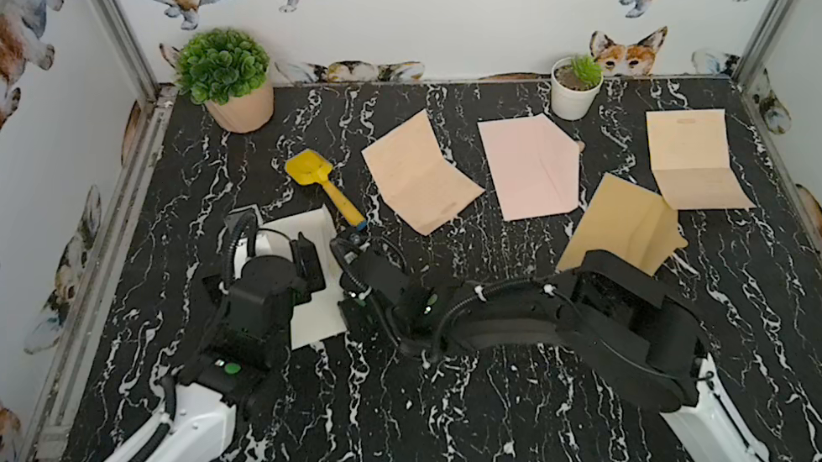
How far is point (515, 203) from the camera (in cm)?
105.8
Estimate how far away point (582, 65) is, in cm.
111.8
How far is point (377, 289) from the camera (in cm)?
72.9
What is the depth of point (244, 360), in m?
0.637
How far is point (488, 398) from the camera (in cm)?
86.1
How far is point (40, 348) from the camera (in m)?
0.917
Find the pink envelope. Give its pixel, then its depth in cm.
(534, 167), 110.8 cm
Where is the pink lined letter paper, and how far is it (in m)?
(406, 165), 1.066 m
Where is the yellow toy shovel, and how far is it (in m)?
(309, 167), 1.085 m
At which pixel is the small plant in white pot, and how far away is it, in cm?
(576, 80), 112.4 cm
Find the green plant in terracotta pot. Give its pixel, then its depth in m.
(224, 71), 1.038 m
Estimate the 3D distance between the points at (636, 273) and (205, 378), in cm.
42.3
